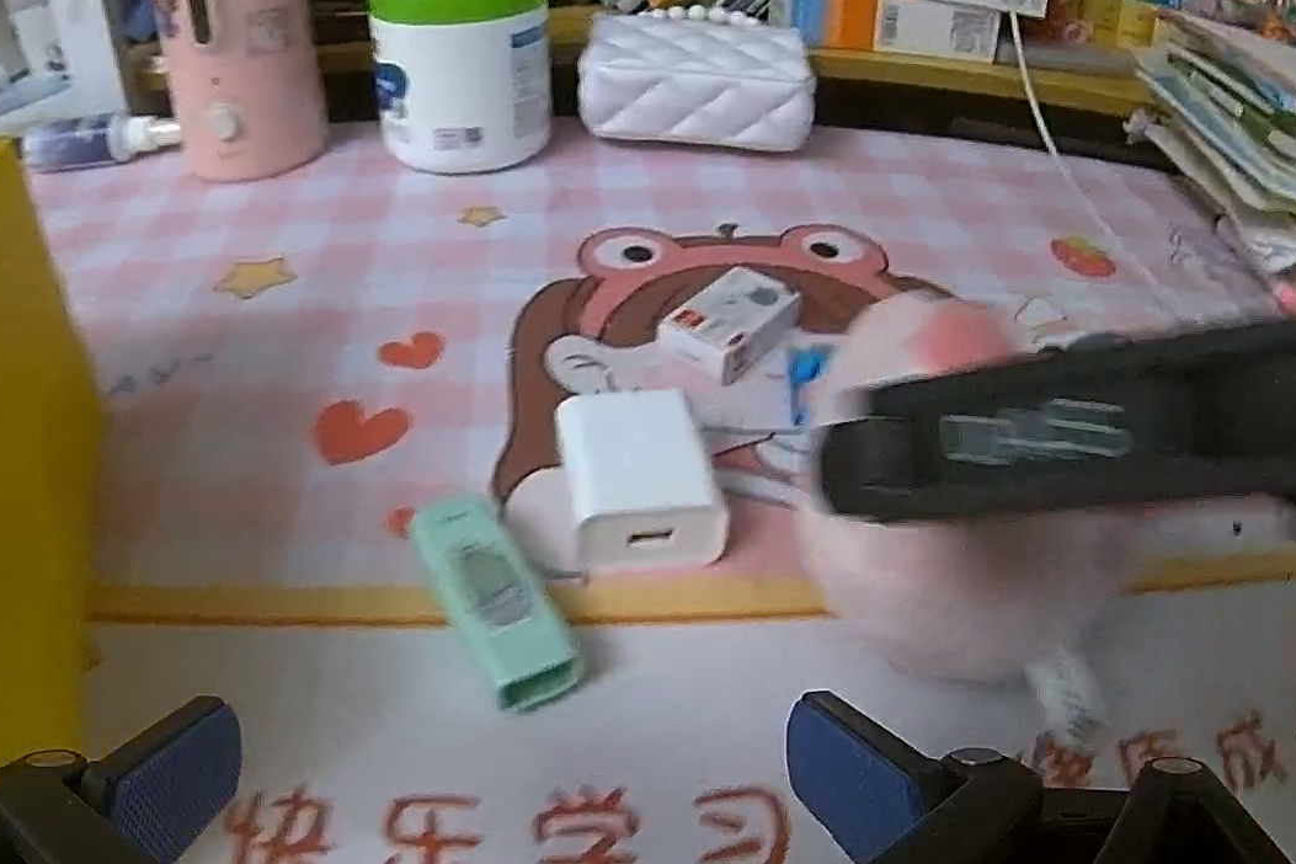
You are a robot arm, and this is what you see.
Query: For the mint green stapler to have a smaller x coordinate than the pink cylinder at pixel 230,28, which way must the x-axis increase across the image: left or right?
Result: left
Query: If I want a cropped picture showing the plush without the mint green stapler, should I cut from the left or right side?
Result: left
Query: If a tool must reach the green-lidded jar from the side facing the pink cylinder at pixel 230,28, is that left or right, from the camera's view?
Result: left
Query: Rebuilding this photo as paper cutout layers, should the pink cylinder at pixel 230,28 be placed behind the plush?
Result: yes
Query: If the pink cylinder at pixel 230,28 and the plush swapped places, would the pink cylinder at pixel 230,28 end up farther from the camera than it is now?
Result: no
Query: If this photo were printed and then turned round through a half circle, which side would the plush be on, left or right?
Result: left
